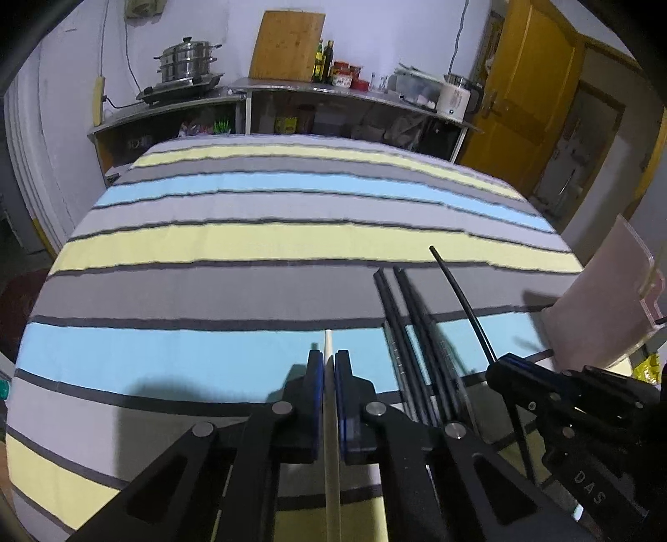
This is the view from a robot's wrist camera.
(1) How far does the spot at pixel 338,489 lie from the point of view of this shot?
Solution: 0.093 m.
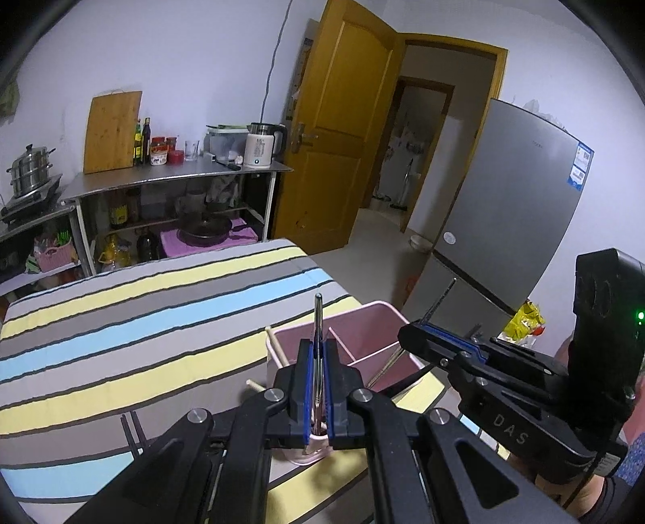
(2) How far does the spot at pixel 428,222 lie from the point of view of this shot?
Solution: 2.750 m.
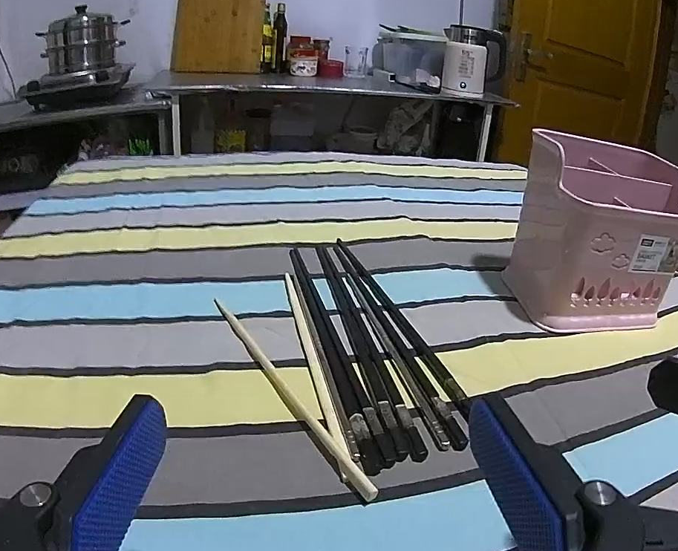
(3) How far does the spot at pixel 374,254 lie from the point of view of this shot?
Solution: 0.422 m.
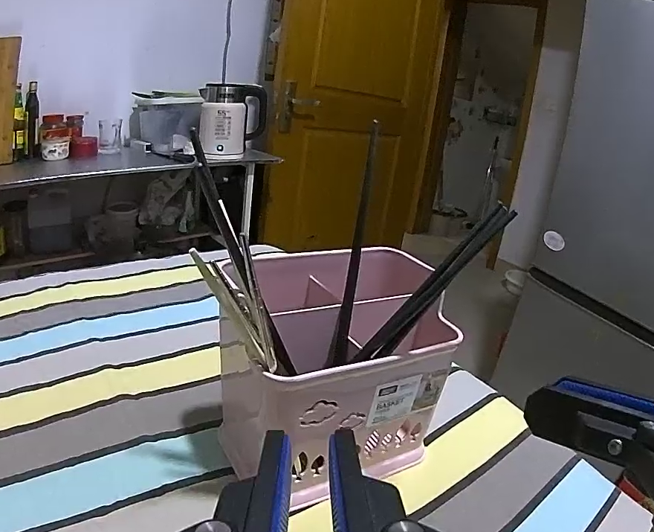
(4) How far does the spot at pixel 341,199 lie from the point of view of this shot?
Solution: 1.890 m.
